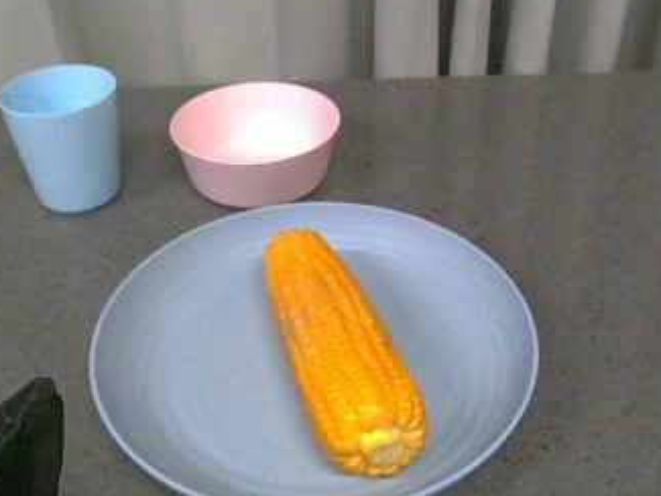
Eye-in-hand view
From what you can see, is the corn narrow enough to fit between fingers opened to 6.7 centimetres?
yep

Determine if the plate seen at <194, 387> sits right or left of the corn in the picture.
left

